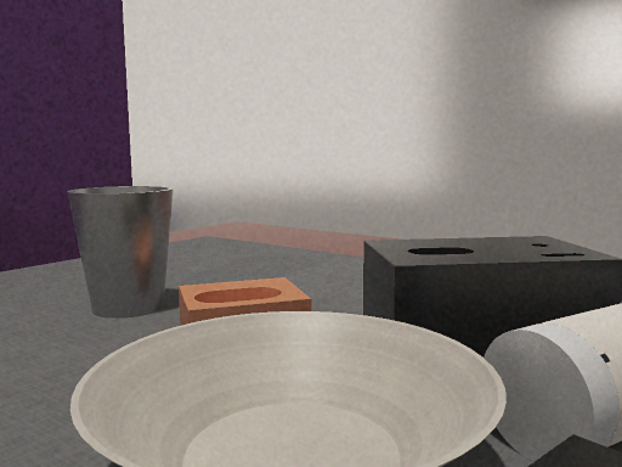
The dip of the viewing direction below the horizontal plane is 9 deg.
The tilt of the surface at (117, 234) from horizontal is 83 deg.
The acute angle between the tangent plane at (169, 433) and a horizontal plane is 44 deg.
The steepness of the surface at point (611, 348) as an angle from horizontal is 39 deg.
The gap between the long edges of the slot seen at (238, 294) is 3.1 cm.
